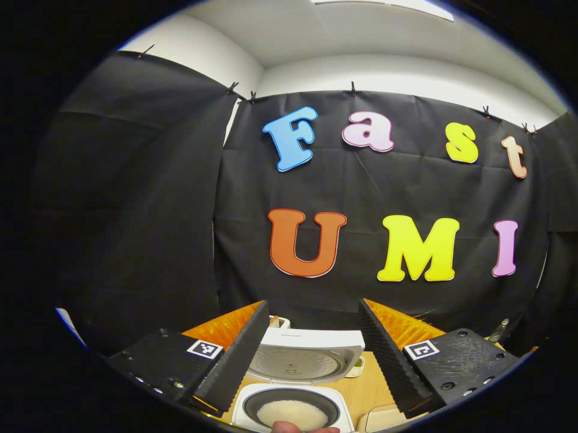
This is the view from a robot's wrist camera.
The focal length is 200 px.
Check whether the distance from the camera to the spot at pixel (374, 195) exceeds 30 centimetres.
yes
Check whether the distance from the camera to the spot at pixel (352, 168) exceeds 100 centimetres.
no
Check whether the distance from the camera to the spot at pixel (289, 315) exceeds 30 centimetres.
yes
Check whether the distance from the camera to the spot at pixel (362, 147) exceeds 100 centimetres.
no
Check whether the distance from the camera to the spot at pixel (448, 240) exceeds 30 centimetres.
yes
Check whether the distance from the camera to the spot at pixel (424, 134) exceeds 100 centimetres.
no
